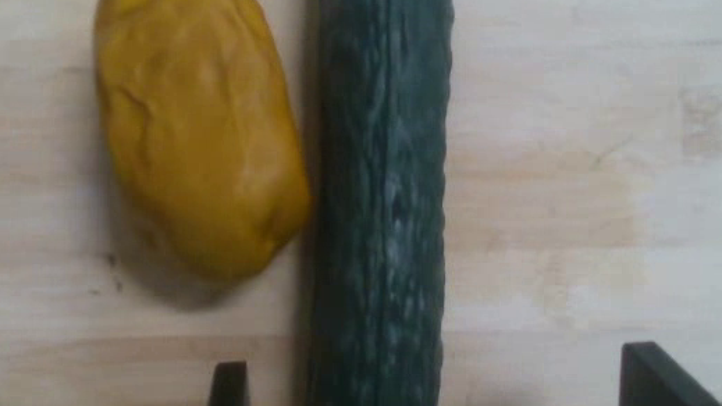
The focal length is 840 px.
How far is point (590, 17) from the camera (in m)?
0.261
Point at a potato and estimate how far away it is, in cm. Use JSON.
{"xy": [196, 116], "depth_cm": 20.7}
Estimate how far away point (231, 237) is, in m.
0.207
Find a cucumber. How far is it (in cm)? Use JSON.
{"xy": [377, 227], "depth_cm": 21.6}
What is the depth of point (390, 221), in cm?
21.6
